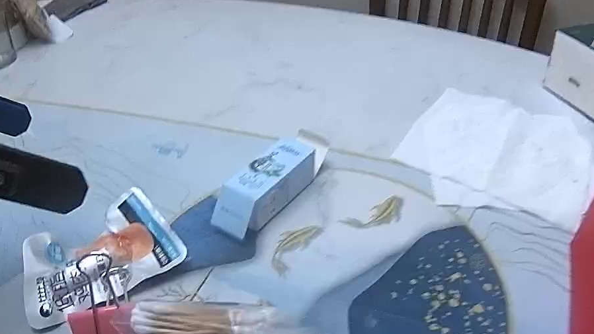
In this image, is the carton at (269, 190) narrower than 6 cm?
Yes.
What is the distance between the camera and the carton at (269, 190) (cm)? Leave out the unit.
32.7
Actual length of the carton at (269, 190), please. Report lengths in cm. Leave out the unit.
9.1
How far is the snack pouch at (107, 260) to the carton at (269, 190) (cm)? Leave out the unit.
11.8
